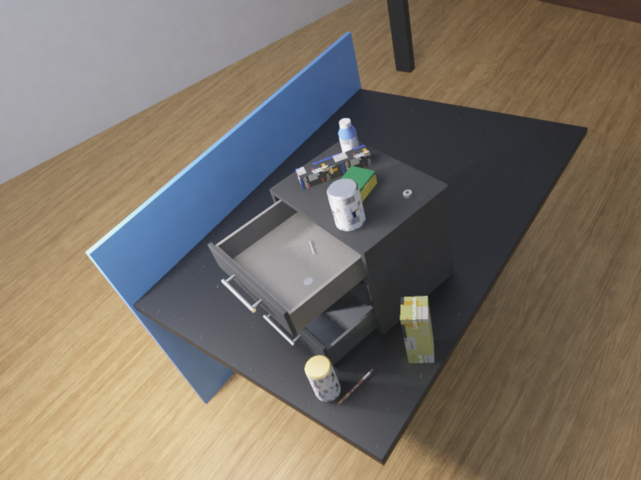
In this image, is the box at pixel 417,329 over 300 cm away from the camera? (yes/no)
No.

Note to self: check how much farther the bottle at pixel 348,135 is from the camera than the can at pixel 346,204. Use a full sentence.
Relative to the can at pixel 346,204, the bottle at pixel 348,135 is further back by 21 cm.

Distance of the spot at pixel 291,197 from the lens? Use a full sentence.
Along the camera's viewing axis, the spot at pixel 291,197 is 142 cm out.

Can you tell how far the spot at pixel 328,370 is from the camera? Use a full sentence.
Seen from the camera, the spot at pixel 328,370 lies at a depth of 126 cm.

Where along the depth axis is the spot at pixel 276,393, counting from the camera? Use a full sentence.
Relative to the camera, the spot at pixel 276,393 sits at a depth of 139 cm.

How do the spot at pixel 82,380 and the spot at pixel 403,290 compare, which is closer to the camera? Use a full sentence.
In this photo, of the spot at pixel 82,380 and the spot at pixel 403,290, the one closer to the camera is the spot at pixel 403,290.

